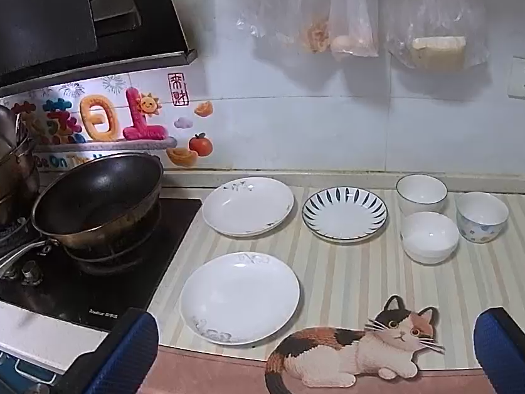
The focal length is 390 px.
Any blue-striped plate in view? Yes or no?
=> yes
